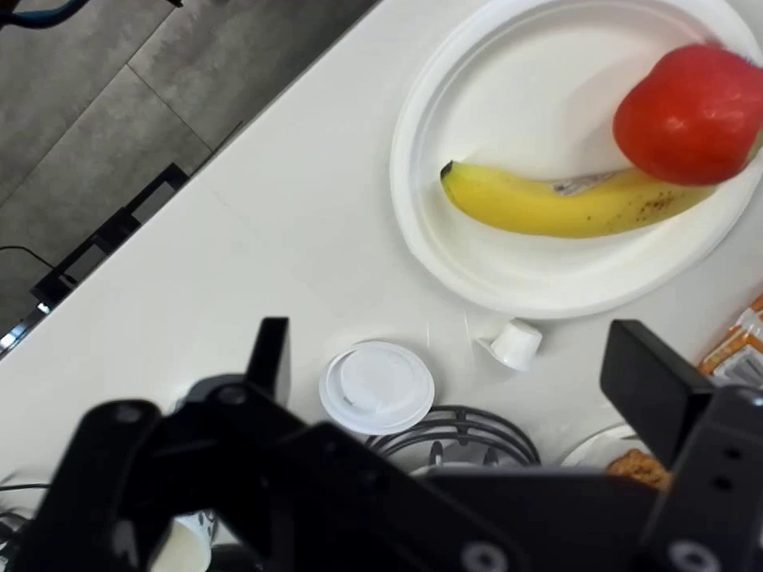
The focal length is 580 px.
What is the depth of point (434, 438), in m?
0.474
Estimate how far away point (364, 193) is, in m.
0.407
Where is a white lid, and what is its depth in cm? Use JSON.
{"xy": [376, 386], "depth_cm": 48.4}
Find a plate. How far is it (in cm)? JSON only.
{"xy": [528, 78], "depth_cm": 35.5}
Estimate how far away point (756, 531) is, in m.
0.074
